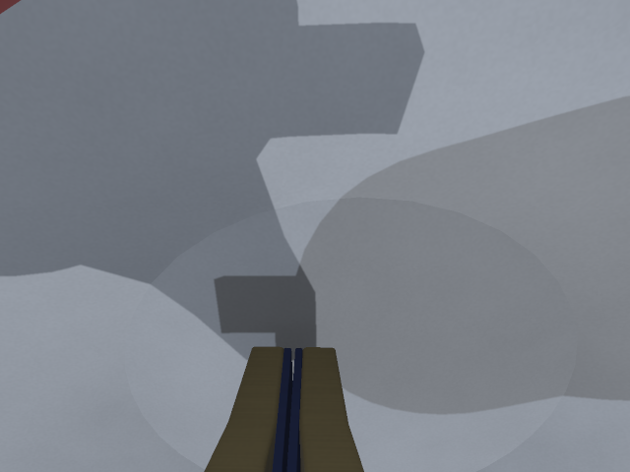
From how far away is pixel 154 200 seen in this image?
7.4cm

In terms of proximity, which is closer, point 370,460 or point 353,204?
point 353,204

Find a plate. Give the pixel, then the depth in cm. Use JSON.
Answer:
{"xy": [316, 226], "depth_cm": 8.3}

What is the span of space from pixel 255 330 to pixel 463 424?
0.069 m

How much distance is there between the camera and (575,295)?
0.092 meters

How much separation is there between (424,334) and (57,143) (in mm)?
85

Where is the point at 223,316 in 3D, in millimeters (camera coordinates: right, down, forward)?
(-21, 19, 96)

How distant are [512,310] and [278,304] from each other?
55 mm

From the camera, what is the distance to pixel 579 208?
0.248 ft

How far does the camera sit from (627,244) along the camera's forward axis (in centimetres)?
7.9

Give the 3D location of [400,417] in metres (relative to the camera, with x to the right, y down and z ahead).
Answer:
(0.024, 0.052, 0.117)

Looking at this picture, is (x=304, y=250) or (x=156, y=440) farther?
(x=156, y=440)

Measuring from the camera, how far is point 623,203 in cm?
7.3

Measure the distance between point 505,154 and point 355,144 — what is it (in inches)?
1.00

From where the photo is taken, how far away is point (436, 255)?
8.7cm

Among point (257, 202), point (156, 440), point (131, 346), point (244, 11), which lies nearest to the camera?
point (244, 11)

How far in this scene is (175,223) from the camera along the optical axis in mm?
80

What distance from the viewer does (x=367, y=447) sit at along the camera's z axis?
0.125 metres
